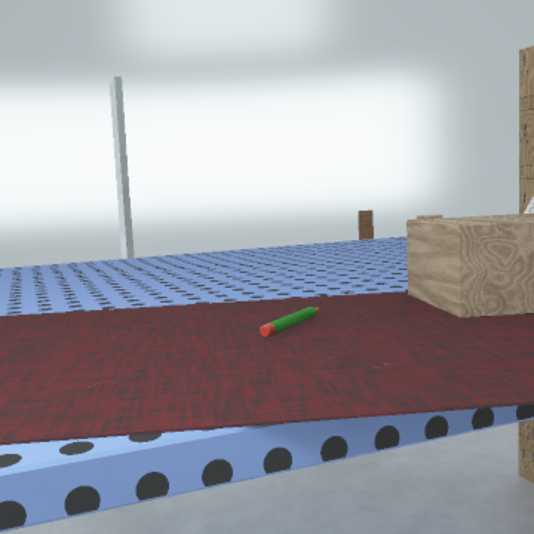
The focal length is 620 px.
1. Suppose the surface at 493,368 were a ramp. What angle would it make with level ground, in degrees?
0
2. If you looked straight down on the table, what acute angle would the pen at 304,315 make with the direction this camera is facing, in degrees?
30
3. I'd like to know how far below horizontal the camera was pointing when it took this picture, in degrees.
7
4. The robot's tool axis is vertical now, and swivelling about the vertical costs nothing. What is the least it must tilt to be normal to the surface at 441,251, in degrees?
90
